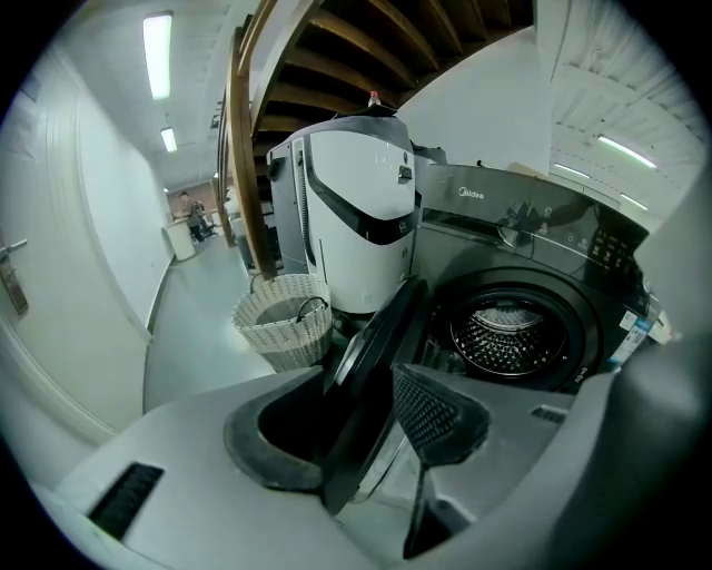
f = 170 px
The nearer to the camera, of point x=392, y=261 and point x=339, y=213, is point x=339, y=213.
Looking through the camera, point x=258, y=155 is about 106 centimetres away.
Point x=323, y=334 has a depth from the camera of 65 centimetres.
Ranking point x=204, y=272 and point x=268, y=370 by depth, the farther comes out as point x=204, y=272.
